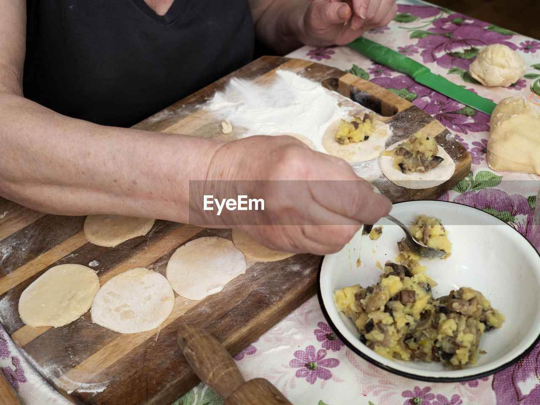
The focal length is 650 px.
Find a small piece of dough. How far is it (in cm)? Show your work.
Pixel: (133, 302)
Opposite edges: (92, 314), (172, 291)
Span in pixels = √((172 − 92)² + (314 − 291)²) = 83 px
True span ≈ 8.2 cm
Depth = focal length × true span / span in pixels = 650 × 8.2 / 83 = 64.2 cm
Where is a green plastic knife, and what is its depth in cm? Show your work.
Pixel: (421, 74)
Opposite edges: (354, 40), (492, 109)
Span in pixels = √((492 − 354)² + (109 − 40)²) = 154 px
True span ≈ 20.5 cm
Depth = focal length × true span / span in pixels = 650 × 20.5 / 154 = 86.5 cm
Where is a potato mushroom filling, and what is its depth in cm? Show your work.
Pixel: (418, 318)
Opposite edges: (334, 297), (499, 327)
Span in pixels = √((499 − 334)² + (327 − 297)²) = 168 px
True span ≈ 14.6 cm
Depth = focal length × true span / span in pixels = 650 × 14.6 / 168 = 56.5 cm
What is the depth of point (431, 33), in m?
0.96
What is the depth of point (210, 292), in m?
0.65
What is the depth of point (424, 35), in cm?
95.4
